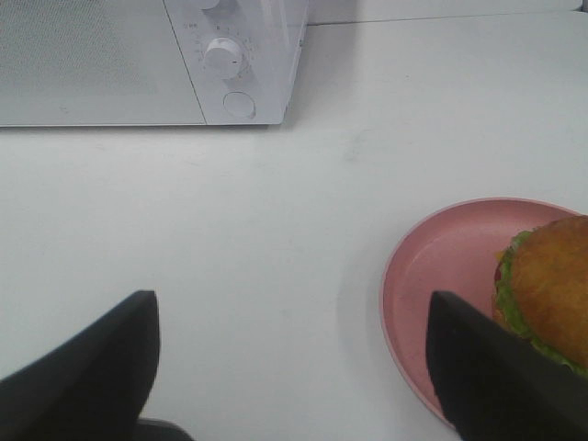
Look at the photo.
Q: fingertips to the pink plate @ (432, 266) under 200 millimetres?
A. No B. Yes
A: A.
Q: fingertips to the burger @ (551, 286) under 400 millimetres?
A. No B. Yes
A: B.
